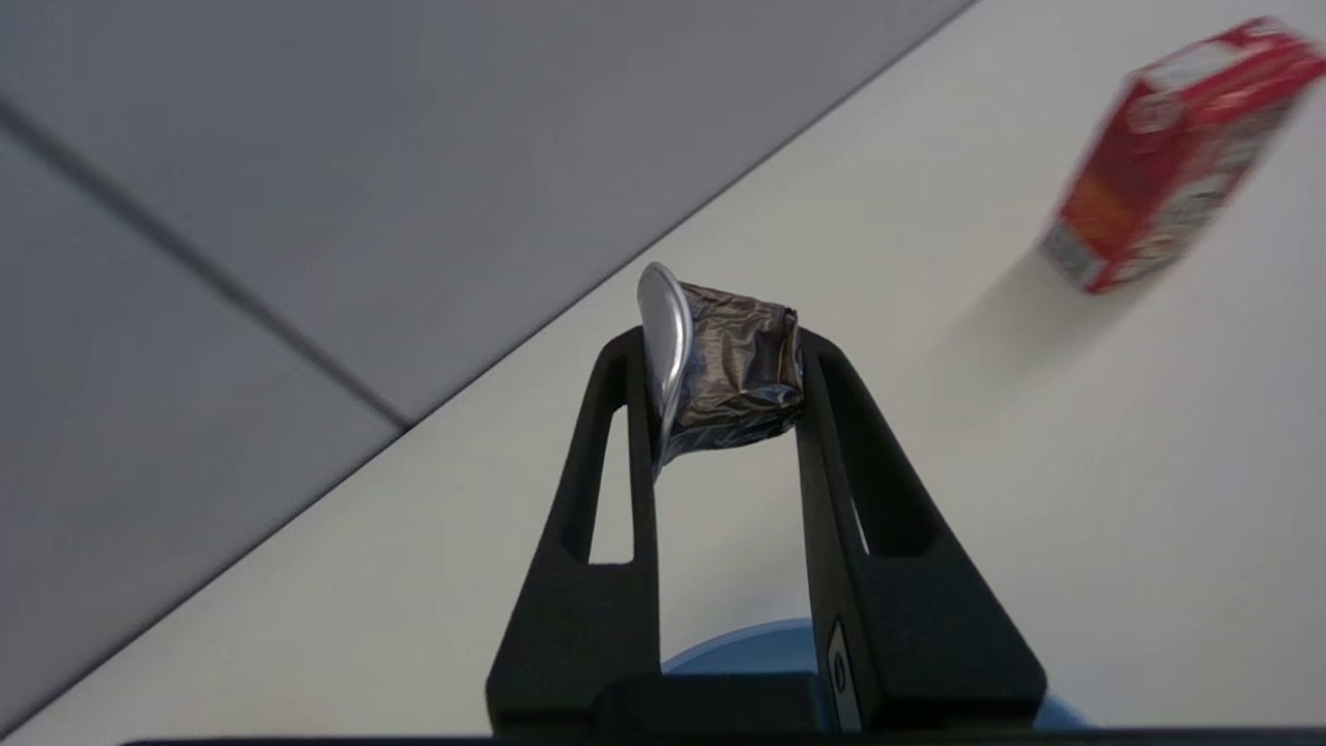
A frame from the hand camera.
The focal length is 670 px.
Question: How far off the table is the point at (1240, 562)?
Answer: 0.0 centimeters

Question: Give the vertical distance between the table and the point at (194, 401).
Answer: 7.9 centimeters

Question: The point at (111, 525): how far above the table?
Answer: 5.6 centimeters

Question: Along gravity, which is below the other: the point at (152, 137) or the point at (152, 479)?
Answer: the point at (152, 479)

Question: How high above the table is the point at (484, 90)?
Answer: 11.6 centimeters

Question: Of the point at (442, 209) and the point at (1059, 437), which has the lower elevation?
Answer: the point at (1059, 437)

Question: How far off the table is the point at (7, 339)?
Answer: 13.0 centimeters

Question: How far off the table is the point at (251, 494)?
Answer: 2.7 centimeters

